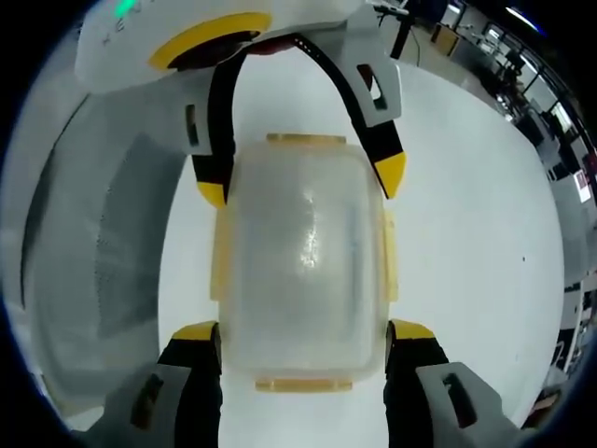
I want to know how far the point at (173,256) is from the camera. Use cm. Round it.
Around 19 cm.
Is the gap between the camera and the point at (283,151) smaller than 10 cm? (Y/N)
N
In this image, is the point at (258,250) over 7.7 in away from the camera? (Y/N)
N
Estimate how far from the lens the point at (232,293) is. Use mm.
Somewhere near 138 mm.
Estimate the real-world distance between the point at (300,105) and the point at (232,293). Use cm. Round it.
approx 26 cm
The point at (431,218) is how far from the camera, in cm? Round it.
About 20 cm.
